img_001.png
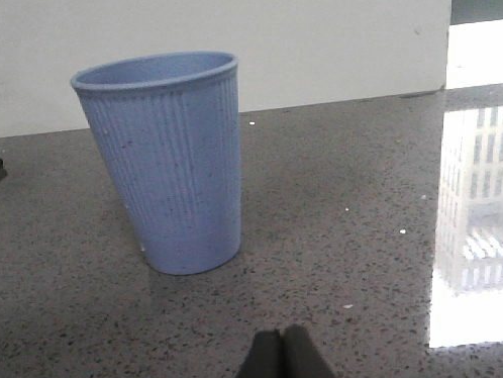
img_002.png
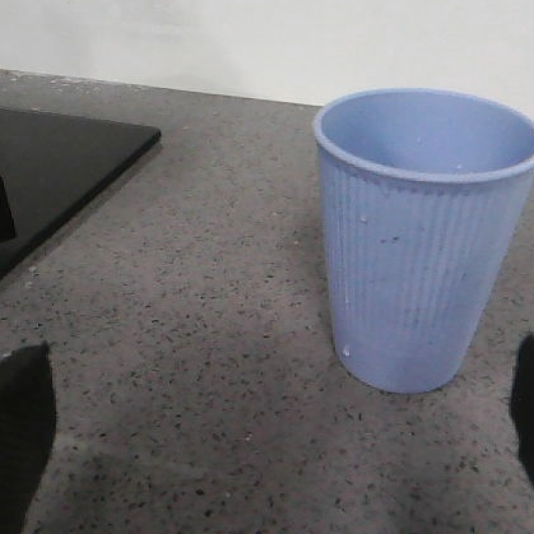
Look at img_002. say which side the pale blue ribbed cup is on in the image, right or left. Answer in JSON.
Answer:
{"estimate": "right"}
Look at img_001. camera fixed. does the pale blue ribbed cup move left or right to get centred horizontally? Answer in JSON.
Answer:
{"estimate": "right"}
